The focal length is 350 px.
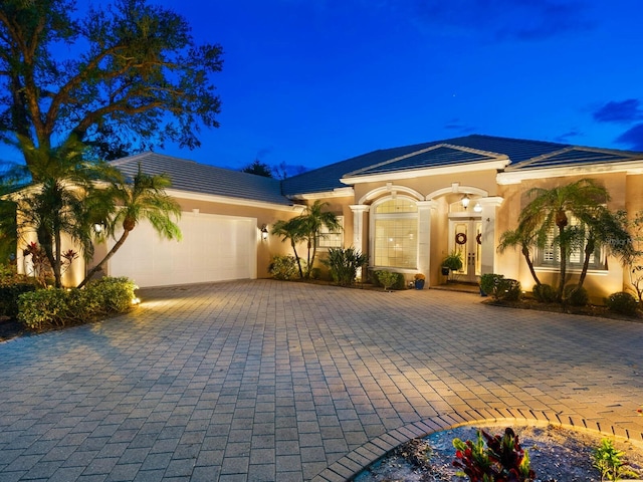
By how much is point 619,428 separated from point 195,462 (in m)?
3.83

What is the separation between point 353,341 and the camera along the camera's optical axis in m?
6.12

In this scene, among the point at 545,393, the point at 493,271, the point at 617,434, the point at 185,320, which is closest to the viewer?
the point at 617,434

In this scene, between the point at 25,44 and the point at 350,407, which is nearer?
the point at 350,407

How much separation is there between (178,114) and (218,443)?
52.5 feet

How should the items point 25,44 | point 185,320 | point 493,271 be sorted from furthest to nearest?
point 25,44 → point 493,271 → point 185,320

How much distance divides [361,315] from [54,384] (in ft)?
19.1

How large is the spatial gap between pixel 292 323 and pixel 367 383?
10.8ft

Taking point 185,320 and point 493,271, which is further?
point 493,271

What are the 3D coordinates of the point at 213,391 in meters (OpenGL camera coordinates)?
(-1.27, -1.76, -4.09)

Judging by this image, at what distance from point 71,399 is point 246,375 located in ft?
6.29

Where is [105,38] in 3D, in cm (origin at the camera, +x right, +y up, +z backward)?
(-797, 749, -1290)

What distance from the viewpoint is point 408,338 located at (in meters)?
6.33

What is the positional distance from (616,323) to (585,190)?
127 inches

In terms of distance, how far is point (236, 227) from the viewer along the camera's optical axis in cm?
1514

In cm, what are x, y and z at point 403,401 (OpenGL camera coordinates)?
(90, -177, -384)

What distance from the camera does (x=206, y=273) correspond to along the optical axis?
46.2 ft

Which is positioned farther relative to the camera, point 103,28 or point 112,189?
point 103,28

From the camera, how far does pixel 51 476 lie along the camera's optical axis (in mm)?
2564

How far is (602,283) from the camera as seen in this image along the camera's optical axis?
377 inches

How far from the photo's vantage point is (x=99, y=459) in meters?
2.78

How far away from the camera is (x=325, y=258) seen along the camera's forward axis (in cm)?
1548

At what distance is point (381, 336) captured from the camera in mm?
6457
